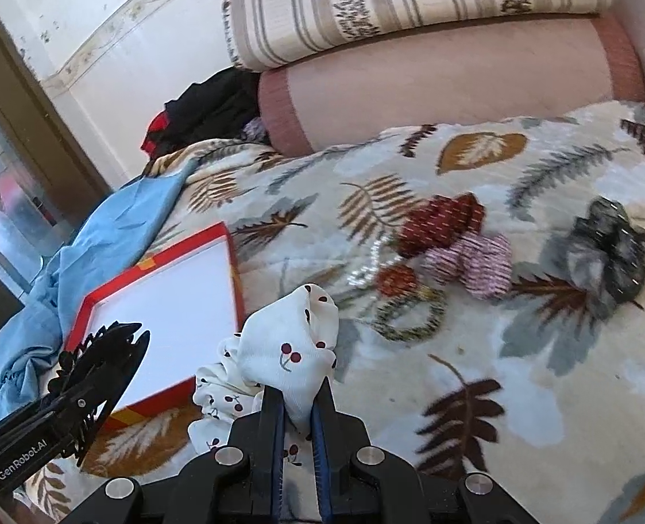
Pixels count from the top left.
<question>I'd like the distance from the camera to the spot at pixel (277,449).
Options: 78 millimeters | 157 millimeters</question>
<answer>78 millimeters</answer>
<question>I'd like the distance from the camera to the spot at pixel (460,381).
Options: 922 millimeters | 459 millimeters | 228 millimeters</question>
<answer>228 millimeters</answer>
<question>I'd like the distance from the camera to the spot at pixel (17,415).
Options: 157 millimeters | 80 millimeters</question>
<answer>157 millimeters</answer>
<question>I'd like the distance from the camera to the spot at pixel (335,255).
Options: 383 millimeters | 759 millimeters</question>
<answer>383 millimeters</answer>
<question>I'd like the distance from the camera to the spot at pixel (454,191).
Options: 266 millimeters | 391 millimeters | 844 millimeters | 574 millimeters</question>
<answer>391 millimeters</answer>
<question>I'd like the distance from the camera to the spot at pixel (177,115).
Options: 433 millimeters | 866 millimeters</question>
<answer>866 millimeters</answer>
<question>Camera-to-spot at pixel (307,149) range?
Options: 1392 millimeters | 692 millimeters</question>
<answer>692 millimeters</answer>
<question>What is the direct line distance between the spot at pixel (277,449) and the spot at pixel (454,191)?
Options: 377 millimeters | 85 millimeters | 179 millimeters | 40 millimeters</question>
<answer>377 millimeters</answer>
